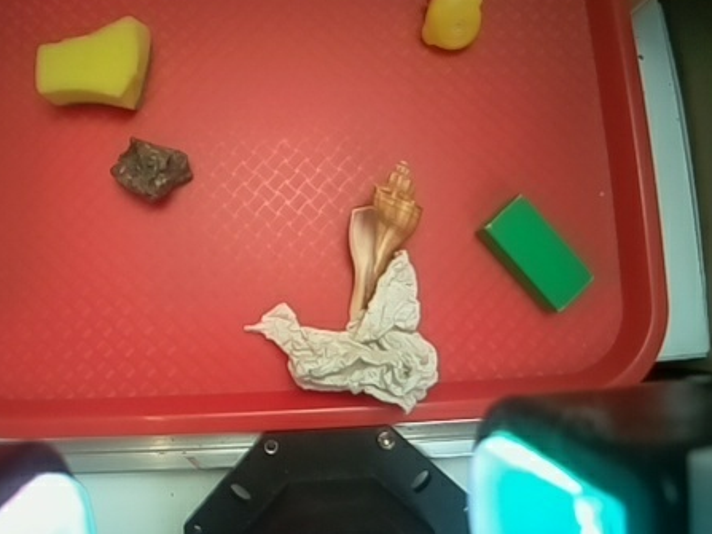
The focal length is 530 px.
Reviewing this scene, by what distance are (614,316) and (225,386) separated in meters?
0.22

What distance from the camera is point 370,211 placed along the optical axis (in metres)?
0.28

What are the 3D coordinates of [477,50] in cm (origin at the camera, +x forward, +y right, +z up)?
(31.4, 7.0, 12.5)

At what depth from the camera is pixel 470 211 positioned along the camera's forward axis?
304 mm

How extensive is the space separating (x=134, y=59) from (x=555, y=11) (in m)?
0.24

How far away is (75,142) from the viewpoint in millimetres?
275

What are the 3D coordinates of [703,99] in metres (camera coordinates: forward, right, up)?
(0.319, 0.204, 0.098)

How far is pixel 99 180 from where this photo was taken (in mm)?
275

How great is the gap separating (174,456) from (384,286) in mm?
145

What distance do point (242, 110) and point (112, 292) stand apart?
0.405ft

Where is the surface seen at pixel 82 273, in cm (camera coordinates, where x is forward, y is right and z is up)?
(26.9, -14.8, -0.3)

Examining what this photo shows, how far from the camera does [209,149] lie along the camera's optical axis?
28.6cm

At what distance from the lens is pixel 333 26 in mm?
303

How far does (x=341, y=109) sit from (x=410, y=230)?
83mm

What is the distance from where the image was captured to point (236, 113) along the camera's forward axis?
290 mm

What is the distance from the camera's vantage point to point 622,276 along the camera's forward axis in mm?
312

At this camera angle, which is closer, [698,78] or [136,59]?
[136,59]

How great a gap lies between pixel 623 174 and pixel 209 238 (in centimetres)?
23.5

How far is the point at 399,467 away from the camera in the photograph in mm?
255

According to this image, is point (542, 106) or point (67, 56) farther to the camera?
point (542, 106)
